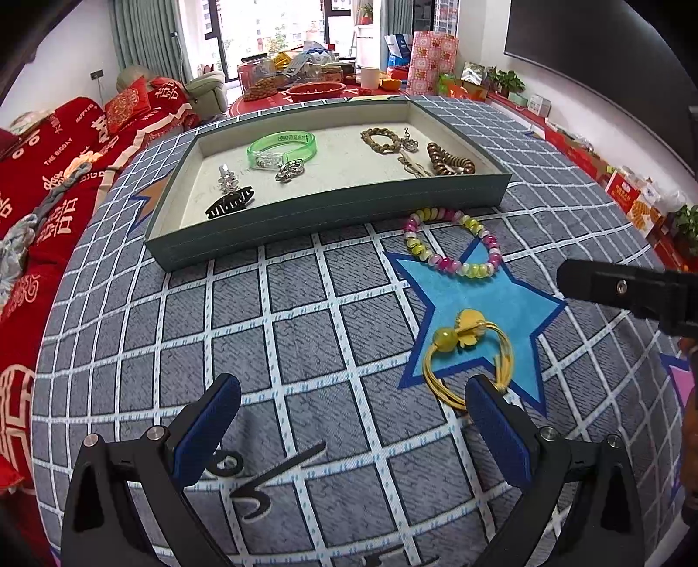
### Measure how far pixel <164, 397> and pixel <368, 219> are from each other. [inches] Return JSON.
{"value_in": 7.1}

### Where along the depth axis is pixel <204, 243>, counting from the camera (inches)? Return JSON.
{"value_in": 6.3}

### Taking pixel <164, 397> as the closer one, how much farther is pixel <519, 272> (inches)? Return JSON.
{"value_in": 1.8}

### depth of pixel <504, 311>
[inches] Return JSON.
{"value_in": 5.9}

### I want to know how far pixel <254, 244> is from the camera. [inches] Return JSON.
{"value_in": 7.0}

